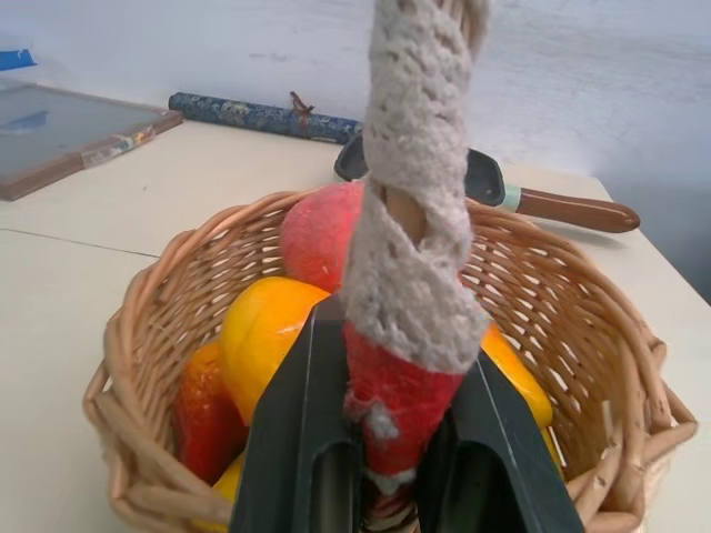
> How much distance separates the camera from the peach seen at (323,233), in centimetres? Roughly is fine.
19
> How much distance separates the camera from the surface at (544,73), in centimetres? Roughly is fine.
60
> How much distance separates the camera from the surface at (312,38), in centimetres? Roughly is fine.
61
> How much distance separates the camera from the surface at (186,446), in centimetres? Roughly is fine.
16
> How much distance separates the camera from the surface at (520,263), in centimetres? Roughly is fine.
22
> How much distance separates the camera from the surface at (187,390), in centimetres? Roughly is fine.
16
